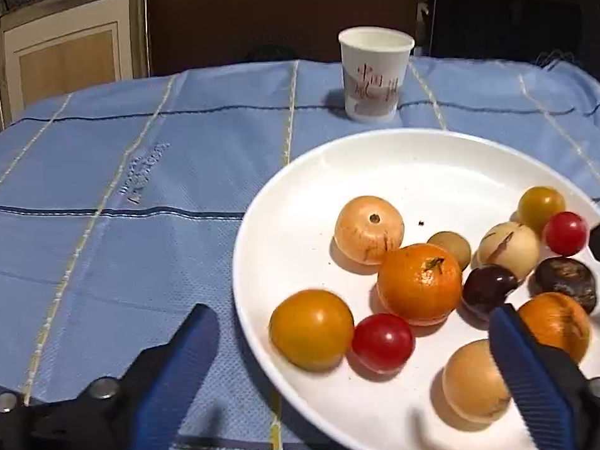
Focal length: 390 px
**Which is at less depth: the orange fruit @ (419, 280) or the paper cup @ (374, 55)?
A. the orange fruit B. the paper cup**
A

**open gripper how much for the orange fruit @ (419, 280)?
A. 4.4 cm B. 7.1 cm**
A

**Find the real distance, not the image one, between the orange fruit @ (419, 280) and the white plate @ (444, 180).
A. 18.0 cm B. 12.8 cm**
B

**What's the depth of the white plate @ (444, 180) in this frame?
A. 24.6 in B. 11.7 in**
B

